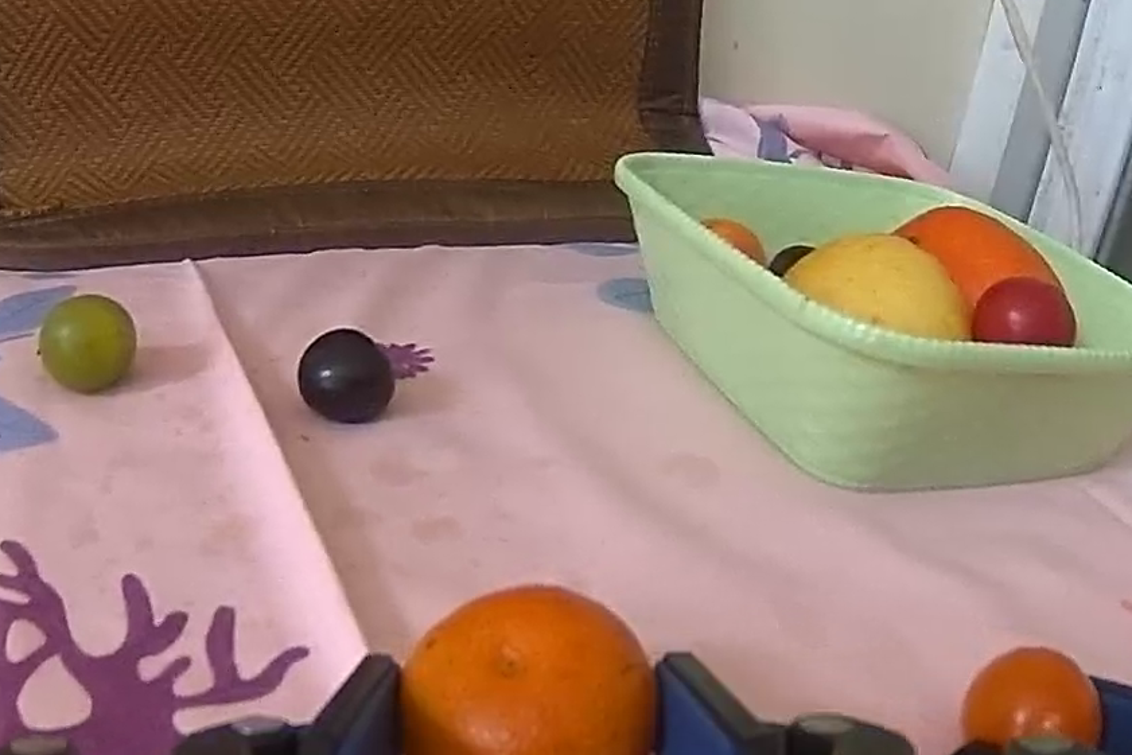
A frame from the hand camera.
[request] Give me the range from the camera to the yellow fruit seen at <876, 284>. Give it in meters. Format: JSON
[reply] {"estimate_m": 0.247}
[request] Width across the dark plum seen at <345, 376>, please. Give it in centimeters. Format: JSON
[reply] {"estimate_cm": 2.5}
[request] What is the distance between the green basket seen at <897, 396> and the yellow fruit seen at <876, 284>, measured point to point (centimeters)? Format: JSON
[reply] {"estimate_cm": 3.1}
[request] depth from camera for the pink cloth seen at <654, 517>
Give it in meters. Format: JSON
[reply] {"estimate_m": 0.239}
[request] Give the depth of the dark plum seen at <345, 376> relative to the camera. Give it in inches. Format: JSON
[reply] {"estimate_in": 9.9}
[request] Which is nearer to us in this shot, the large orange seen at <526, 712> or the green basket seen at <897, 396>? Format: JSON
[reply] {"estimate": "large orange"}
